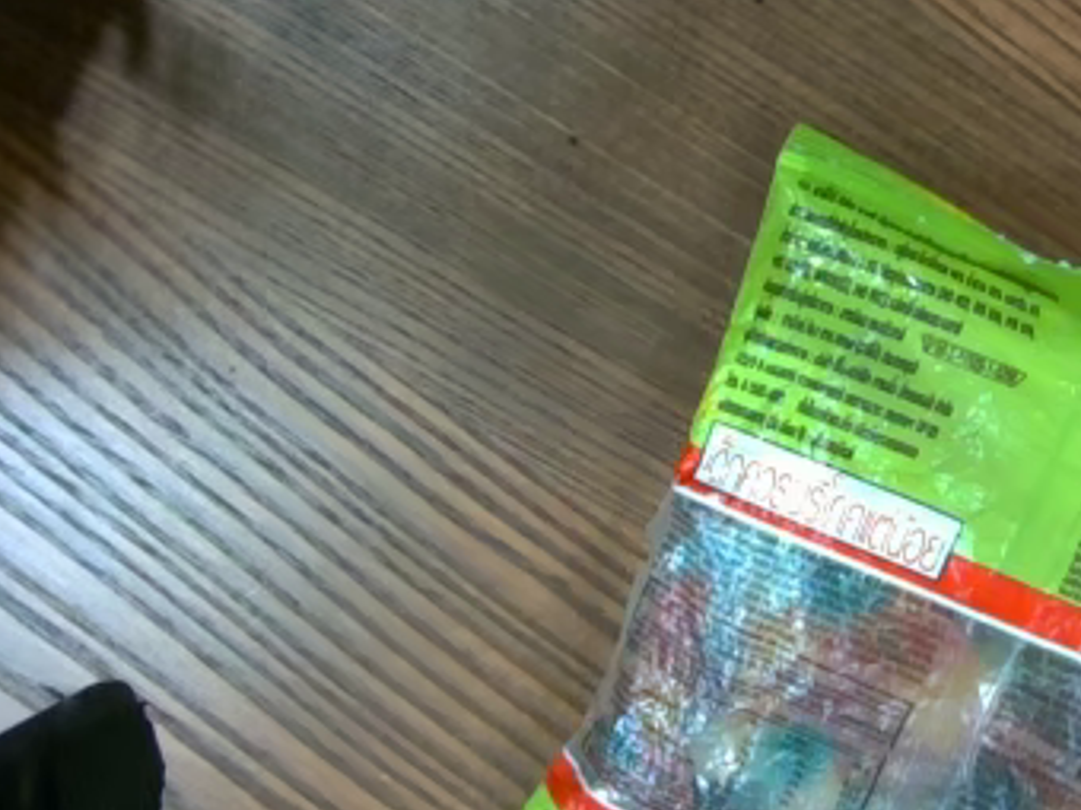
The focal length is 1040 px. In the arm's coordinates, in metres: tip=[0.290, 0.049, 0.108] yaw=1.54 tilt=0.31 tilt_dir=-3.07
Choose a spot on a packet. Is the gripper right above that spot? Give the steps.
Packet: at (1050, 484)
Going straight down, the gripper lands at: (690, 471)
Gap right in the image: about 0.066 m
Gap up in the image: about 0.001 m
Image right, in the arm's axes = (cos(yaw), sin(yaw)) = (cos(1.54), sin(1.54)) = (0.031, 1.000)
Image up, in the arm's axes = (-sin(yaw), cos(yaw)) = (-1.000, 0.031)
Move = gap right * image right + gap up * image up = 0.066 * (0.031, 1.000) + 0.001 * (-1.000, 0.031) = (0.001, 0.066) m
Goal = tip + move = (0.290, 0.049) + (0.001, 0.066) = (0.291, 0.115) m
Length of the move = sqrt(0.001^2 + 0.066^2) = 0.066 m
Lined up (within 0.02 m)? 0.066 >= 0.02, so no
